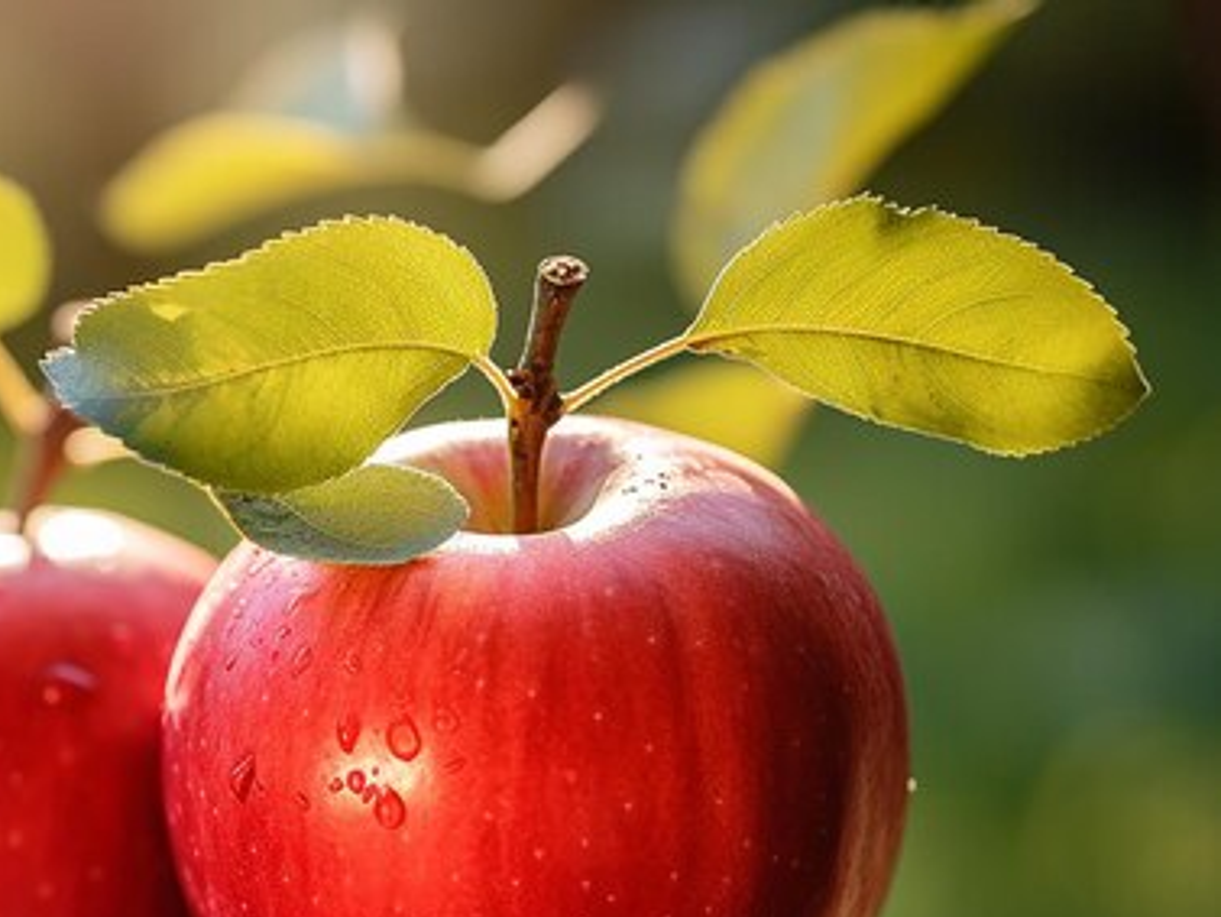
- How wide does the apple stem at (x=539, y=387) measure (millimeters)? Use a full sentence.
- The span of the apple stem at (x=539, y=387) from edge to edge is 5 mm.
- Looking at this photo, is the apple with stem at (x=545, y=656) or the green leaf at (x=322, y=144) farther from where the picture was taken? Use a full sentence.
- Between the apple with stem at (x=545, y=656) and the green leaf at (x=322, y=144), the more distant from the lens is the green leaf.
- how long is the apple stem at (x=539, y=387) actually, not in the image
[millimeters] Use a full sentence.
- Lengthwise, the apple stem at (x=539, y=387) comes in at around 27 mm.
